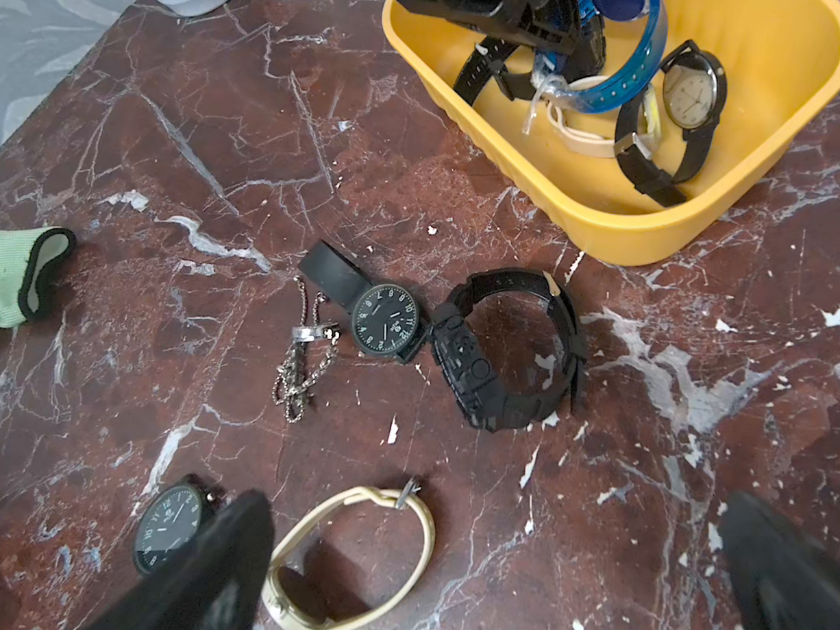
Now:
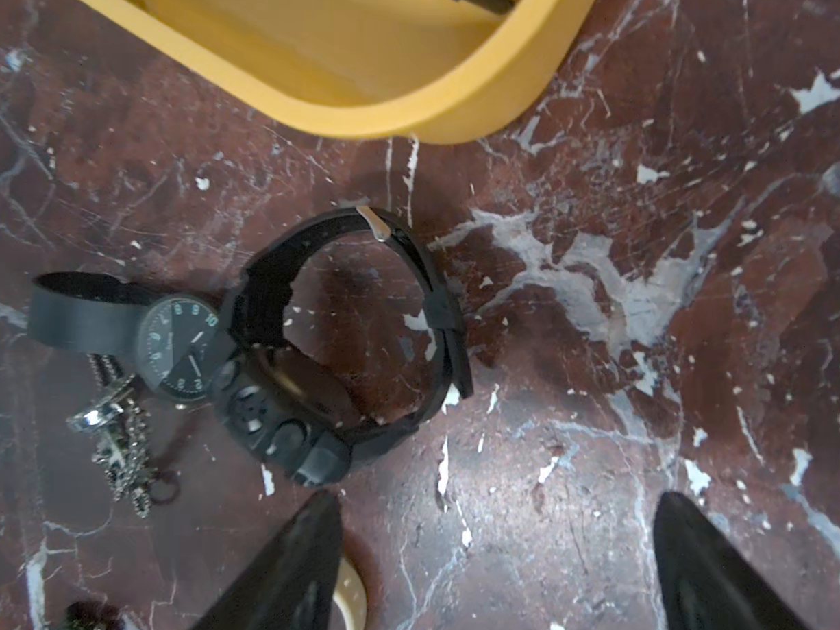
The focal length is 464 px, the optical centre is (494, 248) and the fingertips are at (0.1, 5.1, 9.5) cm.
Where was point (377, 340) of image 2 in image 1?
[512, 364]
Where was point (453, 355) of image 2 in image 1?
[580, 378]
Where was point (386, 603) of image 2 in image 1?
[447, 559]
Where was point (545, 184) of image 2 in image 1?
[656, 309]
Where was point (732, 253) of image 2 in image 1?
[769, 393]
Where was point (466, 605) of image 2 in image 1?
[510, 582]
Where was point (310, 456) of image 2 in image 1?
[488, 385]
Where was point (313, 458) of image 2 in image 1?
[489, 387]
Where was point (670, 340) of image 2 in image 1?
[716, 434]
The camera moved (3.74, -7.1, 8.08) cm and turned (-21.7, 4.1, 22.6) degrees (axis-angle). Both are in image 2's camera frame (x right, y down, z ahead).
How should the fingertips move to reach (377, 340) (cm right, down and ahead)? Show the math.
In image 1: (512, 364)
Lens distortion: small
With the camera's turn undone = (512, 364) rotated by (21.7, -4.1, -22.6) degrees = (487, 181)
Shift in y = 181 − 340 = -159 px
Pixels from centre = 181 − 248 = -67 px
Depth = (focal length × move down − pixels from centre × move ahead) ÷ shift = (464 × (-7.1) − (-67) × 8.08) ÷ (-159) = (-3294.4 − (-541.36)) ÷ (-159) = -2753.04 ÷ (-159) = 17.3 cm
Right of the camera ≈ -4.3 cm
Down from the camera ≈ 3.2 cm
From the fingertips = (right, down, depth) − fingertips = (-4.3, 3.2, 17.3) − (0.1, 5.1, 9.5) = (-4.4, -1.9, 7.8) cm
Would closing now pinch that exact spot? no
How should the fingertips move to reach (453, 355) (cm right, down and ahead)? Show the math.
In image 1: (580, 378)
Lens distortion: small
With the camera's turn undone = (580, 378) rotated by (21.7, -4.1, -22.6) degrees = (553, 168)
Shift in y = 168 − 355 = -187 px
Pixels from centre = 168 − 248 = -80 px
Depth = (focal length × move down − pixels from centre × move ahead) ÷ shift = (464 × (-7.1) − (-80) × 8.08) ÷ (-187) = (-3294.4 − (-646.4)) ÷ (-187) = -2648 ÷ (-187) = 14.2 cm
Right of the camera ≈ -1.2 cm
Down from the camera ≈ 3.0 cm
From the fingertips = (right, down, depth) − fingertips = (-1.2, 3.0, 14.2) − (0.1, 5.1, 9.5) = (-1.3, -2.1, 4.7) cm
Would closing now pinch that exact spot? no
